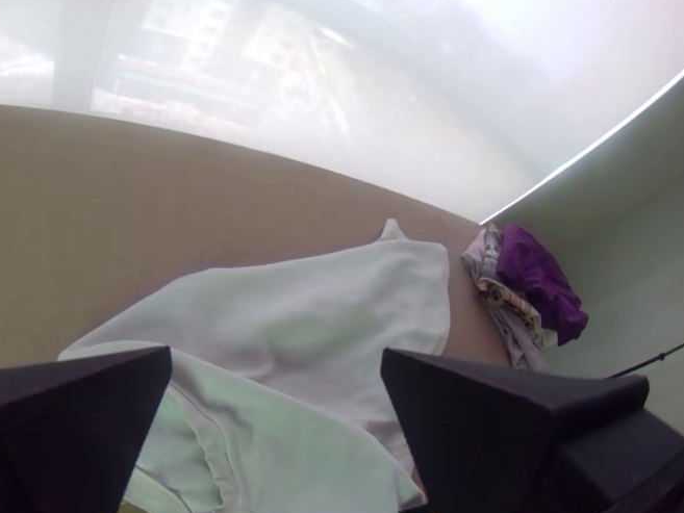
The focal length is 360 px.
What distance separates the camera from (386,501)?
30.0cm

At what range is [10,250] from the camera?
226 millimetres

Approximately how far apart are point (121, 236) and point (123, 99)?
407mm

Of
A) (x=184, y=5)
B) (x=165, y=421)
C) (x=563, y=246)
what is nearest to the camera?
(x=165, y=421)

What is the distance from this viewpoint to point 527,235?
722 millimetres

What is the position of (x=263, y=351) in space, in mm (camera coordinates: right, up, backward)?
(-75, -94, -339)

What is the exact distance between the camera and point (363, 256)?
0.491 m

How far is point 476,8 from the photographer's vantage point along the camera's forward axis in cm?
52.7

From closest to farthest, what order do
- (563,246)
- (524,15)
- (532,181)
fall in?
(524,15) < (532,181) < (563,246)

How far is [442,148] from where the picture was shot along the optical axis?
88.2 centimetres

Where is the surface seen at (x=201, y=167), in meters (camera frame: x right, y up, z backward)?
(-0.171, 0.113, -0.411)

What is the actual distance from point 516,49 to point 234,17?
57.5 cm

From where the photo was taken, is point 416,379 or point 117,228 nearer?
point 416,379

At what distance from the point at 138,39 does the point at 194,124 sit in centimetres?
22.8

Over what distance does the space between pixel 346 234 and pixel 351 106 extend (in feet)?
1.130

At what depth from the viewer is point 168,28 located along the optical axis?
451 mm

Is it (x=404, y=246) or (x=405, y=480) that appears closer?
(x=405, y=480)

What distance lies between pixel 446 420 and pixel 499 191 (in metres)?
1.185

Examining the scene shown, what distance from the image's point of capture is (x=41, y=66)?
394 millimetres

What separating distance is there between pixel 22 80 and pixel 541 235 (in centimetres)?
181.8

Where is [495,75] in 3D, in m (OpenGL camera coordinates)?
(0.360, 0.398, -0.681)

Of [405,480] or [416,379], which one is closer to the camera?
[416,379]

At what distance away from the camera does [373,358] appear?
0.411 meters
